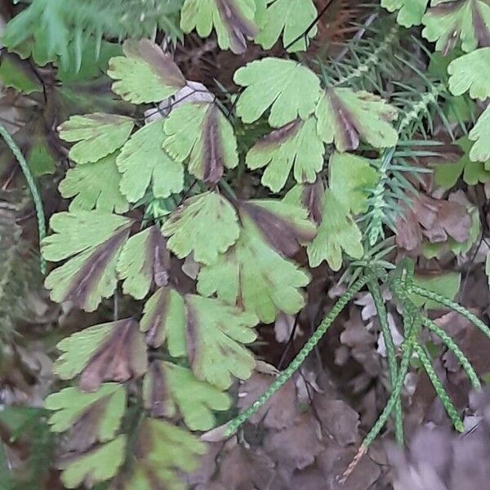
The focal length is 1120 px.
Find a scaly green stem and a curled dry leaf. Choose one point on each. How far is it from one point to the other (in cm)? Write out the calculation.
Scaly green stem: at (398, 386), depth ≈ 20.4 cm
Curled dry leaf: at (433, 222), depth ≈ 23.0 cm
Offset across the image ≈ 3.2 cm
Depth offset = 23.0 - 20.4 = 2.6 cm
Straight-line distance = sqrt(offset across the image^2 + depth offset^2) = sqrt(3.2^2 + 2.6^2) = 4.1 cm
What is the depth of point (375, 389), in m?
0.259
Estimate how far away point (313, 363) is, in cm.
25.5
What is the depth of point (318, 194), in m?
0.211
